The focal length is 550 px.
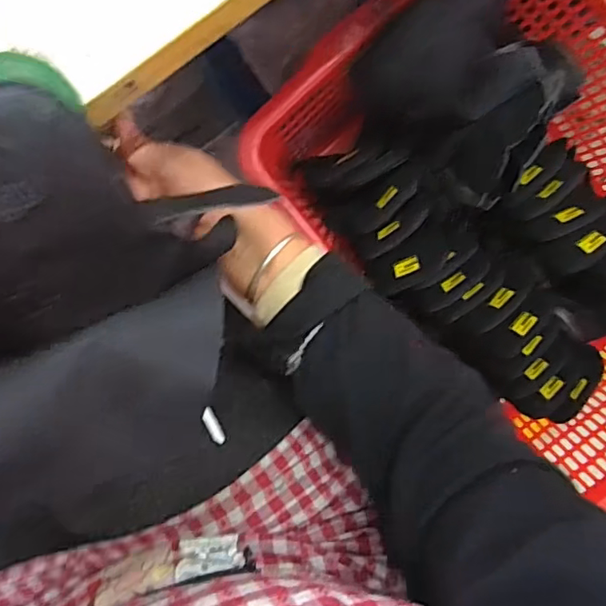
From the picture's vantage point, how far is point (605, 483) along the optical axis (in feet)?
2.00

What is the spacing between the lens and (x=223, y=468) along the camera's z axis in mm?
396

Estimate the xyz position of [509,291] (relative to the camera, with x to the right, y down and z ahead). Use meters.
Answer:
(0.246, -0.014, 0.628)

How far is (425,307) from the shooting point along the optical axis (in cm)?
65.1

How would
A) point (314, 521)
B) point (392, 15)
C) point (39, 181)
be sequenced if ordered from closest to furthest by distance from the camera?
point (39, 181)
point (314, 521)
point (392, 15)

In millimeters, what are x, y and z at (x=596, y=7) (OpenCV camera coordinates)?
(306, -309, 532)

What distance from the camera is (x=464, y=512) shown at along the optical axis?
27.6 cm

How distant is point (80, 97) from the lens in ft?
0.95

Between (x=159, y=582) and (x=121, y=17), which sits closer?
(x=121, y=17)

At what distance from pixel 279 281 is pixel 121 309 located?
0.14m

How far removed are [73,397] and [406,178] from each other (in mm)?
455

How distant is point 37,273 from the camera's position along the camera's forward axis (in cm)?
23.6

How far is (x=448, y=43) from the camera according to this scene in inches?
20.66

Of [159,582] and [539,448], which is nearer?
[159,582]

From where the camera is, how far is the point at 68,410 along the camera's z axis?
0.909ft

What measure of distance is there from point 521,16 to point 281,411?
1.863 feet

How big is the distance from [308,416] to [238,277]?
120 millimetres

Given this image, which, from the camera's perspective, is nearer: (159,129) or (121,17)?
(121,17)

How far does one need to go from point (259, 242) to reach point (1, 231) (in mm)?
214

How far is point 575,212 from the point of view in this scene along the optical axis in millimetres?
616

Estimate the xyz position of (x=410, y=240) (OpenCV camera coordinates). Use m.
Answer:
(0.134, -0.078, 0.665)

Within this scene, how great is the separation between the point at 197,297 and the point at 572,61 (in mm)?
527

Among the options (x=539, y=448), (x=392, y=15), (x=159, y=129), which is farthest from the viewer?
(x=159, y=129)
